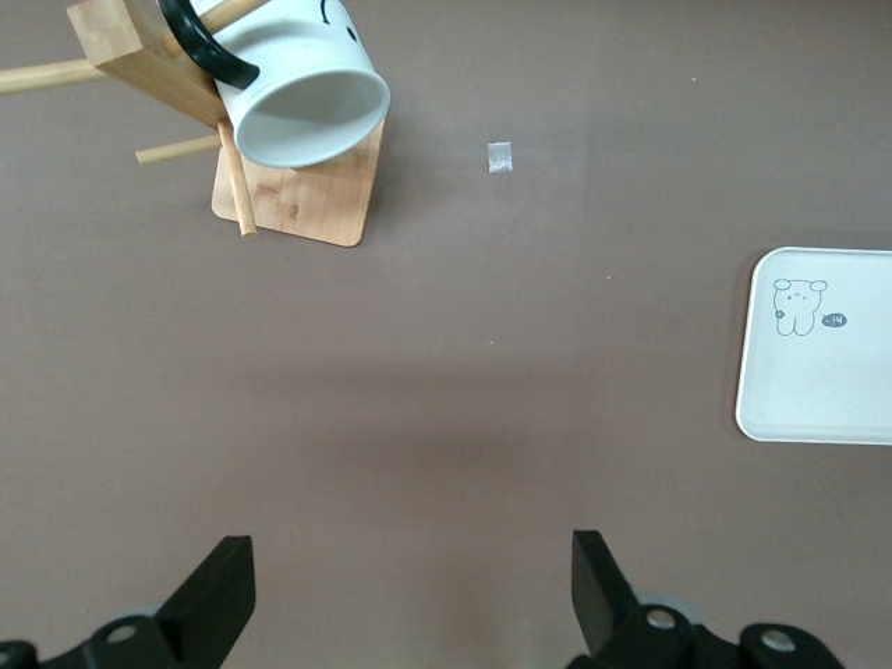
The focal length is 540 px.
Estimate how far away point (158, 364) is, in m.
0.60
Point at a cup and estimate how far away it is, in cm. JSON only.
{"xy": [289, 63], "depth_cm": 27.2}
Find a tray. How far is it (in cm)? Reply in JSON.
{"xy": [816, 368], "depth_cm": 60.6}
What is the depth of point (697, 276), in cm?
59.1
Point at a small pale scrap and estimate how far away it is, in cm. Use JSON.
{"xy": [499, 152], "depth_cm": 56.8}
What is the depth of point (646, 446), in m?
0.62
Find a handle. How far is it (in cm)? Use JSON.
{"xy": [225, 66], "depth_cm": 25.6}
